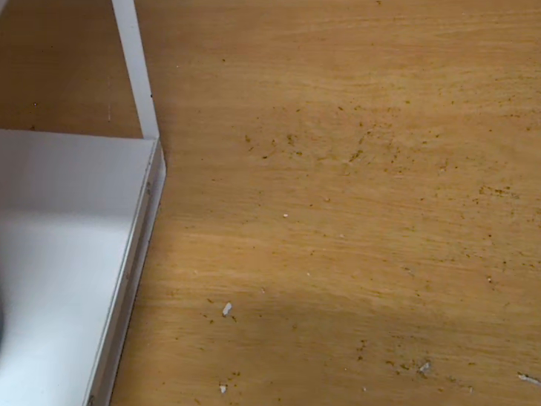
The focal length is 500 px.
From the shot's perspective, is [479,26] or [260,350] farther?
[479,26]

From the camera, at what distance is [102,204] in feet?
0.952

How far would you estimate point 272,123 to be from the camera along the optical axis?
382mm

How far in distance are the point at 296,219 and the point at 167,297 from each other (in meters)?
0.097

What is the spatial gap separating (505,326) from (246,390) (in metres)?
0.146

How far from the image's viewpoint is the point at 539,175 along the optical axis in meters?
0.367

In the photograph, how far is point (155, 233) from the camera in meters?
0.323

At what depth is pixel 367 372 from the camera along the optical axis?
28.4 centimetres

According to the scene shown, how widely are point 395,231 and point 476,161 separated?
0.259 feet

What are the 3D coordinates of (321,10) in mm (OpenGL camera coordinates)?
(38, 152, -457)

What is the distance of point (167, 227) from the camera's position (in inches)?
12.86

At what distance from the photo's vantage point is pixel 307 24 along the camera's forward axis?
0.446m

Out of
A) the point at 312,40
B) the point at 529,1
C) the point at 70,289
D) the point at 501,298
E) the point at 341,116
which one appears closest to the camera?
the point at 70,289

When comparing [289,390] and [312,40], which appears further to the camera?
[312,40]

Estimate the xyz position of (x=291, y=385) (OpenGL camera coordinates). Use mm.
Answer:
(10, -94, -276)

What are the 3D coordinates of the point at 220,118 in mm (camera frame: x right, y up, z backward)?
(-40, 59, -384)

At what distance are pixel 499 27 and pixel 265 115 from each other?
20.0cm

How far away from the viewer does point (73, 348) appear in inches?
9.44

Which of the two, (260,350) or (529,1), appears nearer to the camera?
(260,350)

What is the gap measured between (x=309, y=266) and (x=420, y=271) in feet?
0.210

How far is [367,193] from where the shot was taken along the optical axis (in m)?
0.351

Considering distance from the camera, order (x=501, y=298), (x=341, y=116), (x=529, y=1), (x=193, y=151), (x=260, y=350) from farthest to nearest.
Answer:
(x=529, y=1) → (x=341, y=116) → (x=193, y=151) → (x=501, y=298) → (x=260, y=350)

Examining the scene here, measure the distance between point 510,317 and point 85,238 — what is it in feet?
0.795
